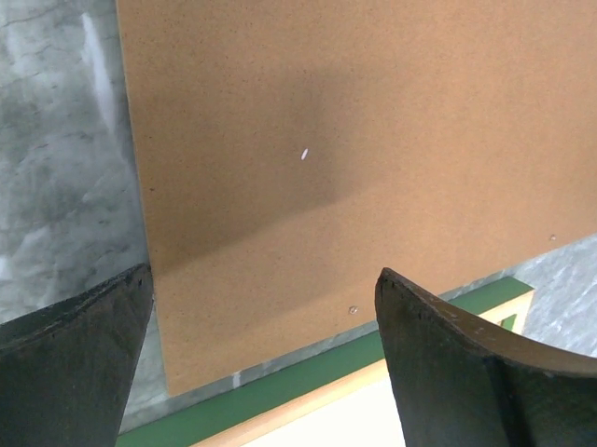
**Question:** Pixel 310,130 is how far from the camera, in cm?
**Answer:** 16.3 centimeters

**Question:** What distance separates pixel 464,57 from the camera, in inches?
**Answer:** 7.6 inches

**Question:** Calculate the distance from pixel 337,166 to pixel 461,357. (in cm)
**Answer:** 11.0 centimeters

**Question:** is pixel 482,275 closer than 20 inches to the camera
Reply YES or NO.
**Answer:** YES

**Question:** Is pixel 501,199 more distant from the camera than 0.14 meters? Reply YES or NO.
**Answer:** YES

